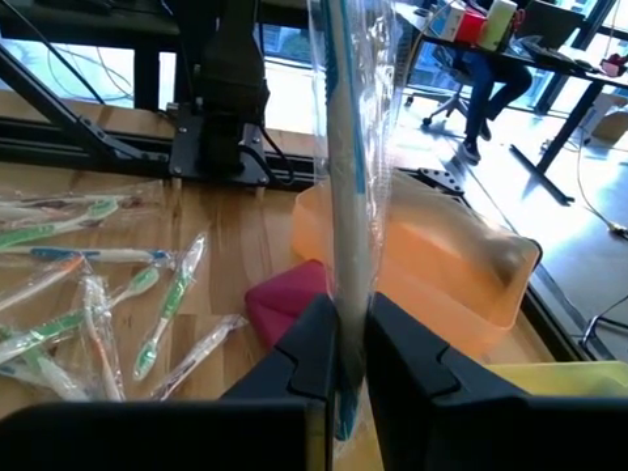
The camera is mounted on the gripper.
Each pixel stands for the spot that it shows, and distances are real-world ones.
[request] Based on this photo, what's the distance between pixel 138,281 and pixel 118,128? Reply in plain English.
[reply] roughly 31.4 cm
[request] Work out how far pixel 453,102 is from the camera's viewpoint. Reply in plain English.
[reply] It's 351.7 cm away.
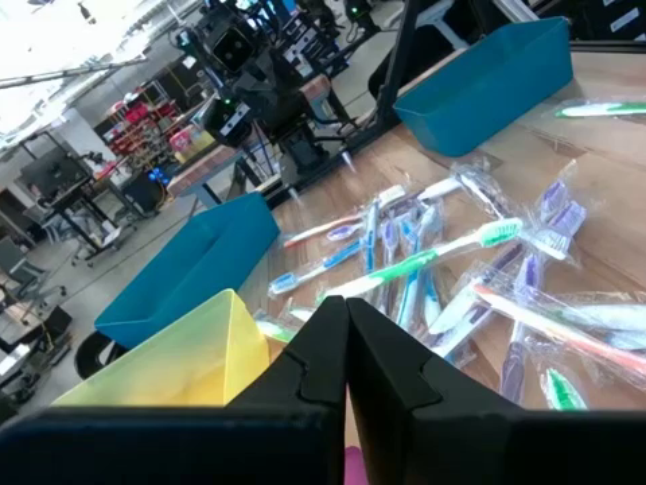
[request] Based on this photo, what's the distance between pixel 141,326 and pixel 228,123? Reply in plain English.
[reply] roughly 29.4 cm
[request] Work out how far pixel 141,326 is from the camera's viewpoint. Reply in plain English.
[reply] It's 53.1 cm away.
